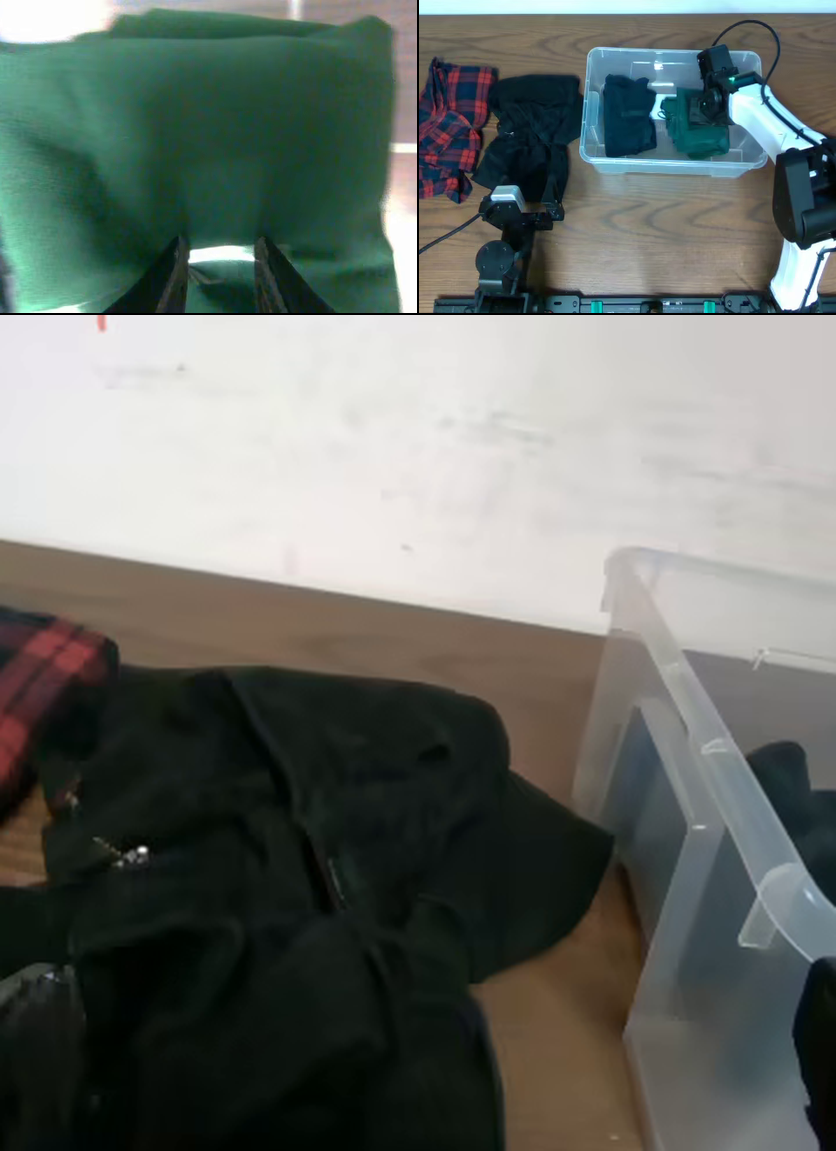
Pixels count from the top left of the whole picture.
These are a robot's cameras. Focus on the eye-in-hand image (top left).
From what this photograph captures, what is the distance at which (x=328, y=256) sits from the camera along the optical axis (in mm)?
111

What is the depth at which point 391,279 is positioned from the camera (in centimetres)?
11.5

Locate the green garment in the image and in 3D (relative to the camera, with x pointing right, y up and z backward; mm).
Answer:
[208,130], at (0, 10, -110)

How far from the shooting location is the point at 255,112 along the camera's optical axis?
0.108m

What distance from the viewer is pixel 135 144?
0.111m

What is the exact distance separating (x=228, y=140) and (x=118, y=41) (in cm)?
5.8

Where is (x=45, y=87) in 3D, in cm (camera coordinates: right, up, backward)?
(-6.3, 2.7, -11.2)

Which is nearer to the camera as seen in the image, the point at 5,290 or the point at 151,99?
the point at 151,99

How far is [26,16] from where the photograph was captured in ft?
0.410

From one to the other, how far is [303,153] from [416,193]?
57mm

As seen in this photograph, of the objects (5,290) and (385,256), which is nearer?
(385,256)

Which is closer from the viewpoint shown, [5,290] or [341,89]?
[341,89]

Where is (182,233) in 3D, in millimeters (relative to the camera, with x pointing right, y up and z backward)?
(-11, -31, -115)

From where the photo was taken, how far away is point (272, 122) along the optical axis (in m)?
0.108

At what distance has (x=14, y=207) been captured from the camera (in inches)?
4.25

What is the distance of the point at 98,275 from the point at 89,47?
0.289 ft

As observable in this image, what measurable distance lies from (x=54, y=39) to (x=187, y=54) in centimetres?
6.2

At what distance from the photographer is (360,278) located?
113 mm
